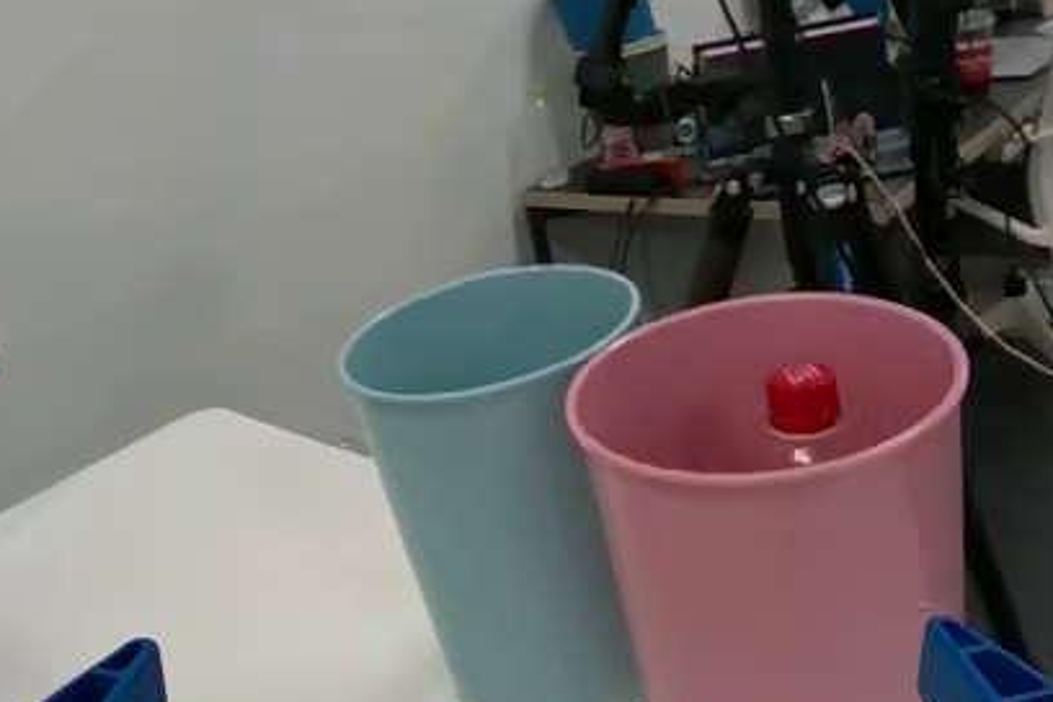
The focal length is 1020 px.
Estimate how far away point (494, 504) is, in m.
0.50
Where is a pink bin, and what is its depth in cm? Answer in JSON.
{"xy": [778, 659], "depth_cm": 39.6}
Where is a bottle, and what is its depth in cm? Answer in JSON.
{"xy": [803, 411], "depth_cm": 44.2}
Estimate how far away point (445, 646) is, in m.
0.59
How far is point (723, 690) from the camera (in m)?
0.41
